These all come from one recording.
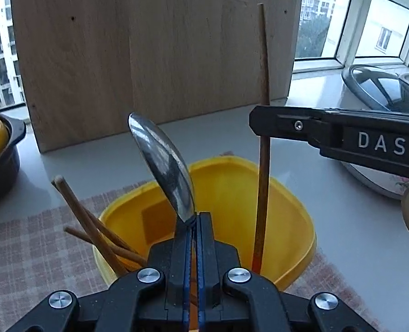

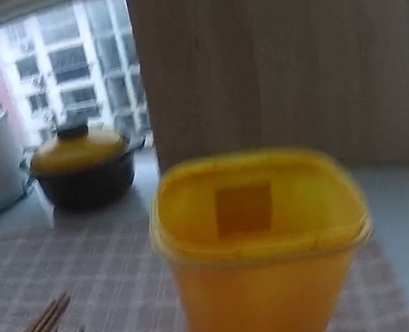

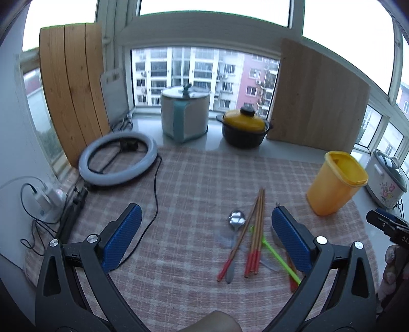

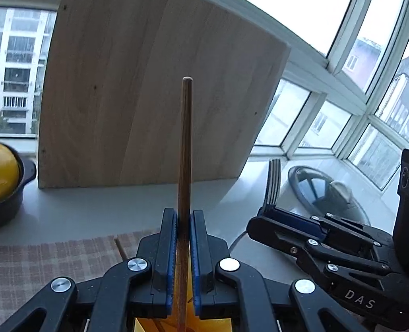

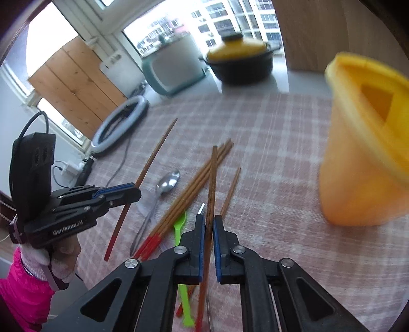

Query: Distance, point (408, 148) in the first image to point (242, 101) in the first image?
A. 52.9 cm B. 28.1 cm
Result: A. 52.9 cm
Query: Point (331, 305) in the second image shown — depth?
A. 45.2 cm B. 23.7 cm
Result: B. 23.7 cm
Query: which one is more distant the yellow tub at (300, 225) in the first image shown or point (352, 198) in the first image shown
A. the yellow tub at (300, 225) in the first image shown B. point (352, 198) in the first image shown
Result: B. point (352, 198) in the first image shown
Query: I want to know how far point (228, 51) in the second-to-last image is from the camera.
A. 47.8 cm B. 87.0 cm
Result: A. 47.8 cm
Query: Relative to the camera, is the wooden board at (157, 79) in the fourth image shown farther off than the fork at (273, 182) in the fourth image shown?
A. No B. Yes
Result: B. Yes
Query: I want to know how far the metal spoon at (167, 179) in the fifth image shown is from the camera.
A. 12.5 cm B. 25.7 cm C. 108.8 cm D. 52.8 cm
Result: B. 25.7 cm
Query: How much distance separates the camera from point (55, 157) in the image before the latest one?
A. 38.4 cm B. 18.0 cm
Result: A. 38.4 cm
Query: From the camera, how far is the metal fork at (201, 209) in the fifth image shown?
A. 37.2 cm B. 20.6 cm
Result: B. 20.6 cm
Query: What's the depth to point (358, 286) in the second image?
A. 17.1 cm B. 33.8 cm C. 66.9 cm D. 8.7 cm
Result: B. 33.8 cm
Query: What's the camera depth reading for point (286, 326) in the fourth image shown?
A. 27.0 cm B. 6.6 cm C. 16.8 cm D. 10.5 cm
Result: B. 6.6 cm
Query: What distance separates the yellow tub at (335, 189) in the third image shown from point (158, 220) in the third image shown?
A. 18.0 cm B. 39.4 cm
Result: B. 39.4 cm
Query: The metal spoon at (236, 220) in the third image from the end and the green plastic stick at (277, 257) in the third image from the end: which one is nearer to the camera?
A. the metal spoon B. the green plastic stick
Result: B. the green plastic stick
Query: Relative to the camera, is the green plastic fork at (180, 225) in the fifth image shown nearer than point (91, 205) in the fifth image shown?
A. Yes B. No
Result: B. No
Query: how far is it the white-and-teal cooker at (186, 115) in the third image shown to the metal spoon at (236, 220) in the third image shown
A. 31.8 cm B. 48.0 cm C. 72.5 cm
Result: A. 31.8 cm
